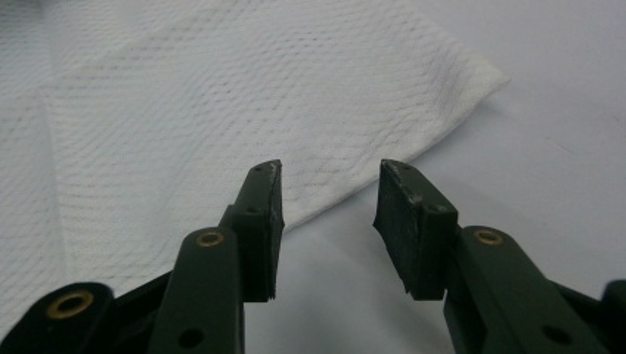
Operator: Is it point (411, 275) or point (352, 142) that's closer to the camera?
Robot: point (411, 275)
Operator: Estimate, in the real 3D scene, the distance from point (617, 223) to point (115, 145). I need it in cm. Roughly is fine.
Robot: 22
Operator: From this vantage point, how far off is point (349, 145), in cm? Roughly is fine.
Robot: 14
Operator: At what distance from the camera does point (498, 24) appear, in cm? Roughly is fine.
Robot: 16
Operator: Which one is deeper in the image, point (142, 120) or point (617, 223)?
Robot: point (142, 120)
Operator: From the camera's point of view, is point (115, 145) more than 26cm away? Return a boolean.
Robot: false
